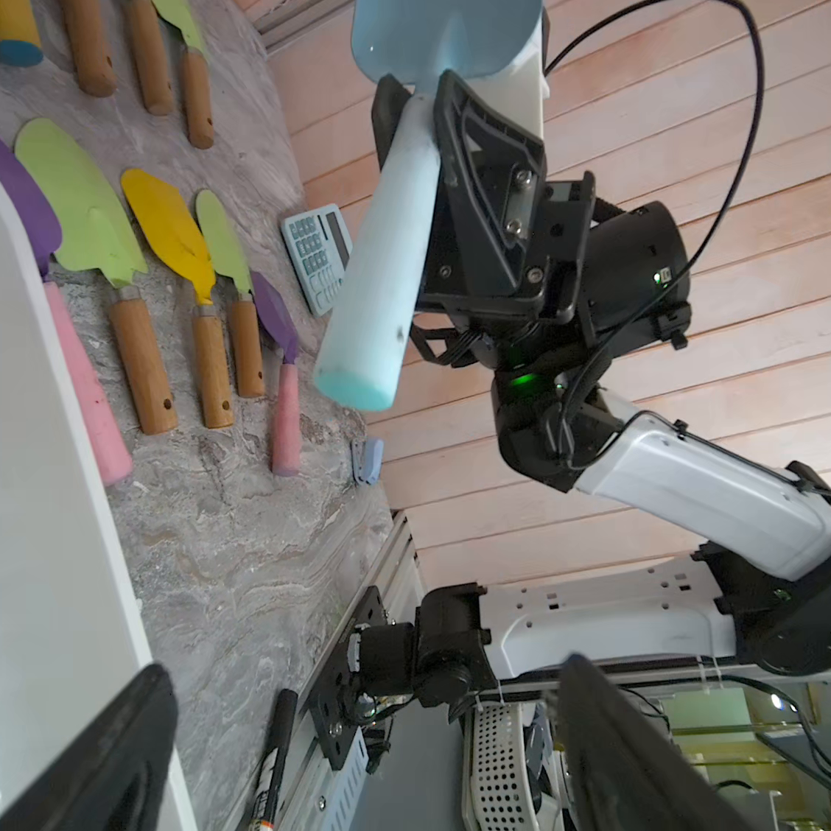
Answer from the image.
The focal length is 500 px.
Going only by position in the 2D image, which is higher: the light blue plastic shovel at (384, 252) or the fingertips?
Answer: the light blue plastic shovel at (384, 252)
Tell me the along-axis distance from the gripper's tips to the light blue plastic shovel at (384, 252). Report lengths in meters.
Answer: 0.094 m
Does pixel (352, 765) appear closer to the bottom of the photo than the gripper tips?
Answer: yes
